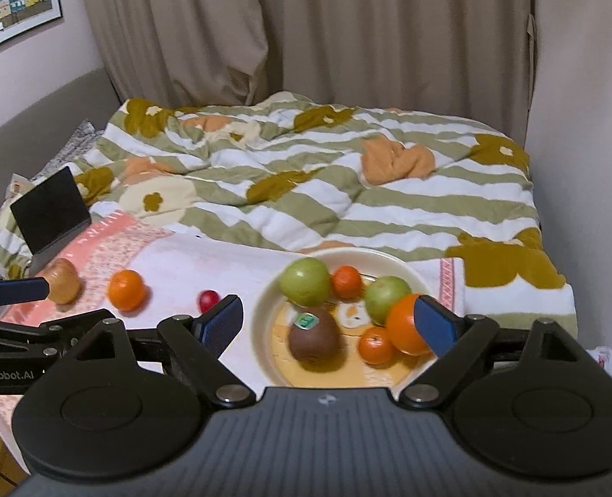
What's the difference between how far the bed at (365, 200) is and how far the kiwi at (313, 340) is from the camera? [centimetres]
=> 52.2 cm behind.
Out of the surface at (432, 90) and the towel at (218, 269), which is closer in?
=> It looks like the towel at (218, 269) is nearer.
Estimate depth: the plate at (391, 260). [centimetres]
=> Its depth is about 36.4 cm.
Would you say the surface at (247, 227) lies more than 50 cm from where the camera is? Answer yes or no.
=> yes
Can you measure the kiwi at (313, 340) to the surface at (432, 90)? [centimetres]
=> They're about 129.5 cm apart.
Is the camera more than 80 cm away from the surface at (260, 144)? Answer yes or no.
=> yes
